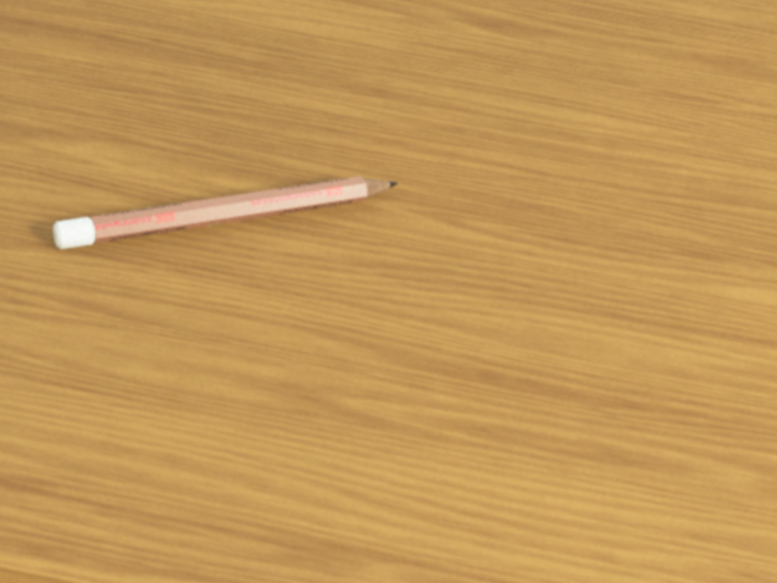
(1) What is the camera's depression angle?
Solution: 39 degrees
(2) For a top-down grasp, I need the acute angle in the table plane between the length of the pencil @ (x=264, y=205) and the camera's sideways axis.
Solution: 23 degrees
